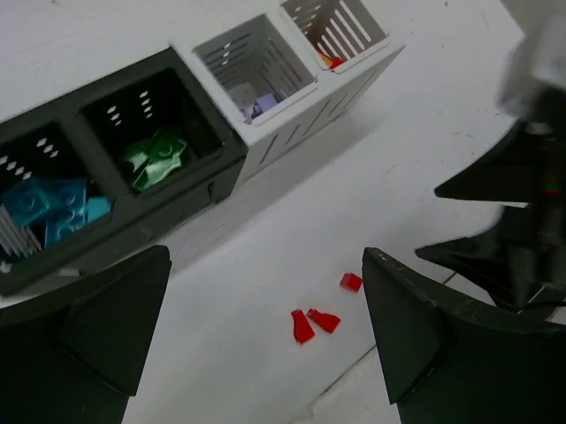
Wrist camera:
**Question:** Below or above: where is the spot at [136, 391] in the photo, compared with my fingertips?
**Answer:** Below.

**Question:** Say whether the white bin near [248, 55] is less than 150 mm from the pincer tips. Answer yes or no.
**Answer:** No.

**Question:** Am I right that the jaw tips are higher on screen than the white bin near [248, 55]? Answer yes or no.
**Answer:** No.

